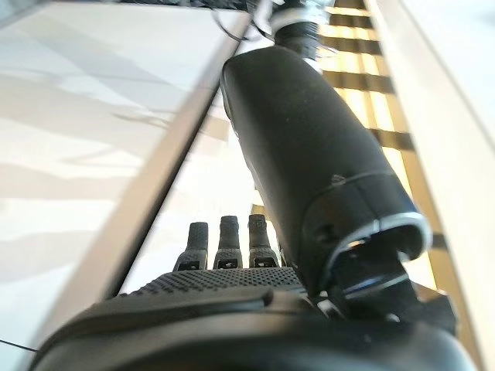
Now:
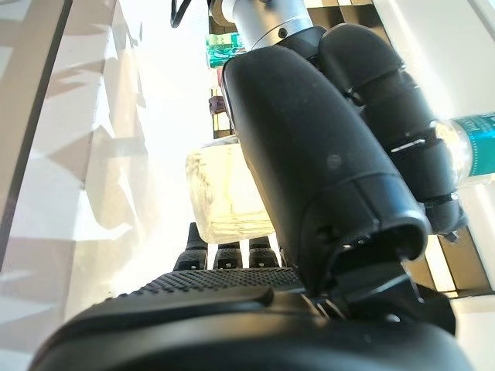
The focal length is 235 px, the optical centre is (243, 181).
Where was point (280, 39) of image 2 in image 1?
hidden
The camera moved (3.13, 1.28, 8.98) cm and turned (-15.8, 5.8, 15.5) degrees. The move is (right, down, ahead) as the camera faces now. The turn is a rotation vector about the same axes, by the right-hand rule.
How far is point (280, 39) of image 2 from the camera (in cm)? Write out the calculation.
Same point in image 1: hidden, so can't triangulate
Depth by eye ≈ 16.4 cm
